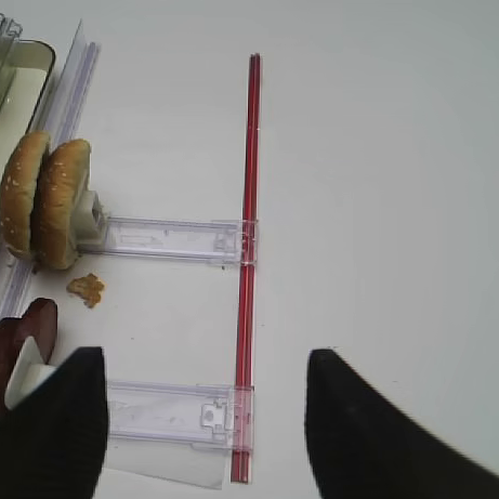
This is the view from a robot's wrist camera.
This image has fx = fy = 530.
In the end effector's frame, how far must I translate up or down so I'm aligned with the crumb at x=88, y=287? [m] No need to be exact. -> It's 0.09 meters down in the gripper's frame.
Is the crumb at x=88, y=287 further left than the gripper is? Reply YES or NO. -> YES
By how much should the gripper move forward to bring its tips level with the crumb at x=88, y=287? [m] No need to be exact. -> 0.24 meters along the approach axis.
